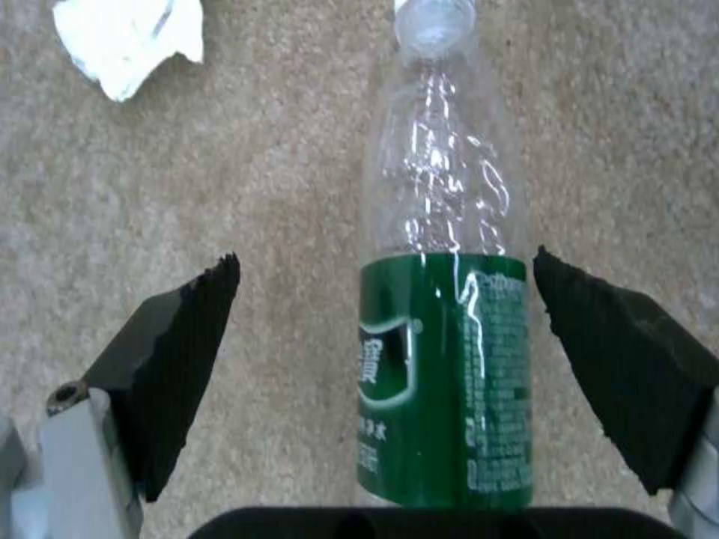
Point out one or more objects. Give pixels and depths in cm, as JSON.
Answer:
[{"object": "plastic bottle", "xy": [443, 329], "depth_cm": 10.2}]

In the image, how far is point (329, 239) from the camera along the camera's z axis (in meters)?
0.166

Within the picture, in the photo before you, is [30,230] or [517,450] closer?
[517,450]

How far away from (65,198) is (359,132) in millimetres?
160

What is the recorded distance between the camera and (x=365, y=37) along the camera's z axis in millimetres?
170

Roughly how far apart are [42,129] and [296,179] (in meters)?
0.152

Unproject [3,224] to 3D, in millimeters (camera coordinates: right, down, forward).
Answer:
(-195, -19, 198)

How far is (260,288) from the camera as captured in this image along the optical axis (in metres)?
0.169

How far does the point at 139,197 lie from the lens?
18.5 cm

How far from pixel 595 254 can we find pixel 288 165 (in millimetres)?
135

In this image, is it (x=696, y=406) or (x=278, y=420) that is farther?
(x=278, y=420)

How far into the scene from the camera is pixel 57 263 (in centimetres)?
19.0

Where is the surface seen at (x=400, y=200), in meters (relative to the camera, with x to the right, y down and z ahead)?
(0.013, -0.016, 0.115)

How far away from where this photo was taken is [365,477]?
0.112 m

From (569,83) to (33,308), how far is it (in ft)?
0.899

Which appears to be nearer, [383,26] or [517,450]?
[517,450]

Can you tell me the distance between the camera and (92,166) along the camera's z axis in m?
0.192

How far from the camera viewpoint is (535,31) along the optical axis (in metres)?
0.157
